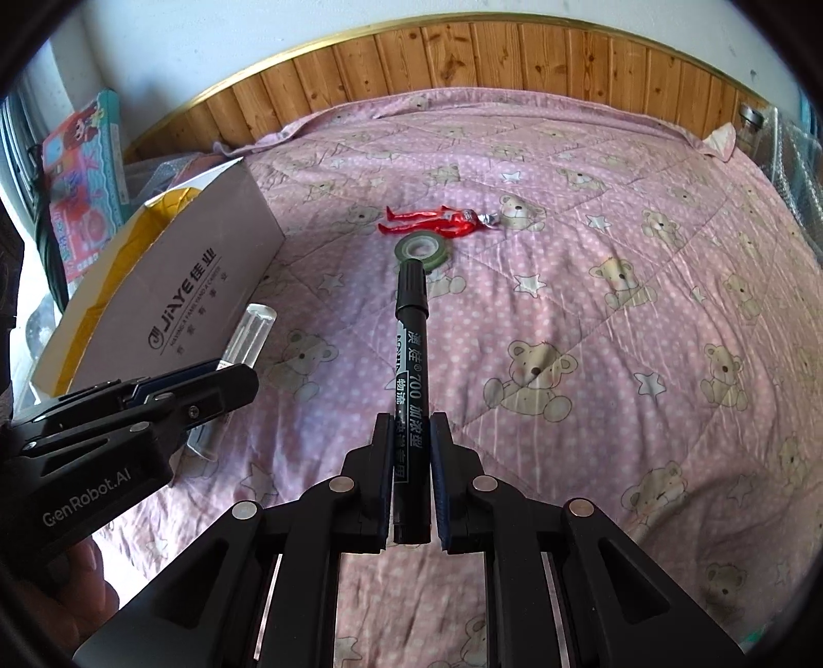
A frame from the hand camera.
What's the as-the-crow-flies distance from the black marker near column 412, row 441 to the pink quilt near column 624, row 346 in m? Format: JSON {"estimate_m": 0.183}
Tell me if the black marker near column 412, row 441 is wider than 0.026 m. Format: JSON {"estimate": false}
As seen in the photo, which lies farther from the camera: the pink quilt near column 624, row 346 or the black marker near column 412, row 441? Format: JSON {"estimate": "pink quilt"}
Tell me how far into the scene the box near column 161, row 302 sits, measured from the camera. Measure in m. Format: JSON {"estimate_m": 0.194}
